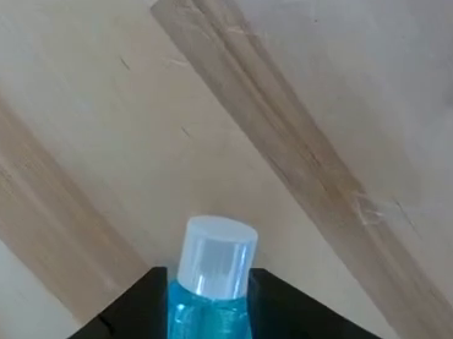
Prompt: Estimate the width of the white cap located at (220, 240): is it above 10 millimetres? True or false?
Response: true

Prompt: Toward the white cap located at (220, 240), does the small blue bottle need to move up or down in the image?
Response: up

